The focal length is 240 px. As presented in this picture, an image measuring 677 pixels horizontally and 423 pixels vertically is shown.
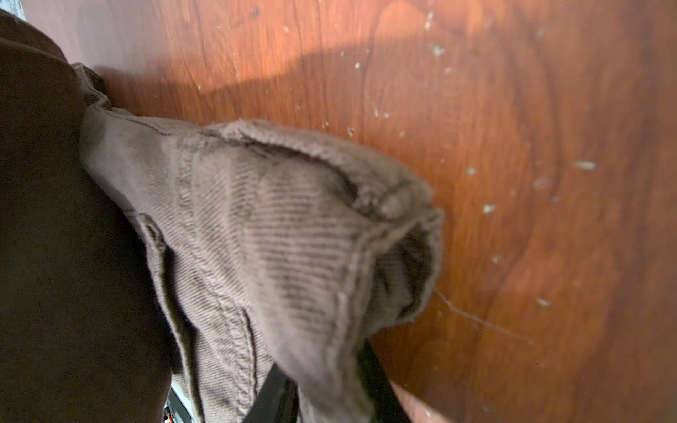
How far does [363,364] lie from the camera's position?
6.4 centimetres

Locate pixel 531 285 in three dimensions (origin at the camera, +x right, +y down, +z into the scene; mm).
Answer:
(43, 15, 56)

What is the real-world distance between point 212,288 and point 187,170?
0.046 metres

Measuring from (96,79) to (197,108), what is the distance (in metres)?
0.171

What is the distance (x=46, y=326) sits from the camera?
0.096 m

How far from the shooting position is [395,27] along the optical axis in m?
0.059

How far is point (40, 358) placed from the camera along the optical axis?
0.094 m

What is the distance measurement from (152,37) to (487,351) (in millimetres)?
206

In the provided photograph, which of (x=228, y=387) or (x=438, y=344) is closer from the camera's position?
(x=438, y=344)

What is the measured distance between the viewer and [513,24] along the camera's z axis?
0.047 meters

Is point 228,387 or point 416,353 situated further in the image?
point 228,387

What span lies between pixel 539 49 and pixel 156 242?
0.137 metres

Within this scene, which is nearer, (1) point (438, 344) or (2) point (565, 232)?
(2) point (565, 232)

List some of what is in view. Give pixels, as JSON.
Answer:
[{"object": "trousers", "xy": [274, 238]}]

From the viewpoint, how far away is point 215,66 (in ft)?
0.339

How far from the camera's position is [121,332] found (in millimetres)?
119

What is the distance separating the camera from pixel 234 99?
0.101m

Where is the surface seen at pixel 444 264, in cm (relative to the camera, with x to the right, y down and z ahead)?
(2.8, 1.3, 6.6)
